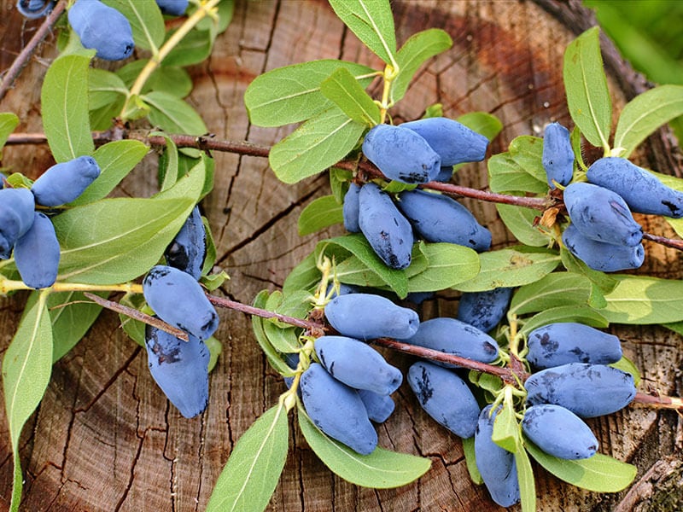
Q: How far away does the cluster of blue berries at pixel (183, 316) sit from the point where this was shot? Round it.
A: About 20 cm.
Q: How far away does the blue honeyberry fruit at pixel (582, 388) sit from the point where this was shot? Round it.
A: About 21 cm.
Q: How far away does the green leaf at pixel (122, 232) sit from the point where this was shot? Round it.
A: About 20 cm.
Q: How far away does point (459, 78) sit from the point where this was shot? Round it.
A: About 28 cm.
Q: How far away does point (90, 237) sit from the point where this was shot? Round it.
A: About 21 cm.
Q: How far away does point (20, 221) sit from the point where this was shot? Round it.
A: About 20 cm.
